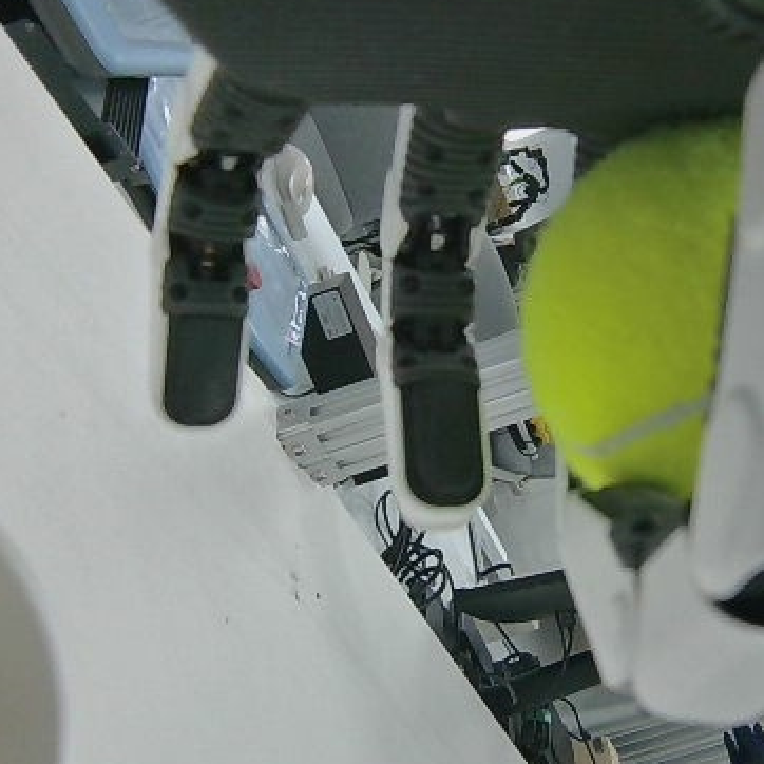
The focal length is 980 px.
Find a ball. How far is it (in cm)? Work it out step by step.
Pixel: (657, 323)
Opposite edges: (599, 487), (644, 135)
Size in pixels = √((644 - 599)² + (487 - 135)²) = 355 px
Physical size ≈ 3.9 cm
Distance = focal length × physical size / size in pixels = 980 × 3.9 / 355 = 10.8 cm
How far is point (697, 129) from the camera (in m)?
0.104
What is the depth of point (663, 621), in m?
0.093
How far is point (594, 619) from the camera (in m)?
0.110
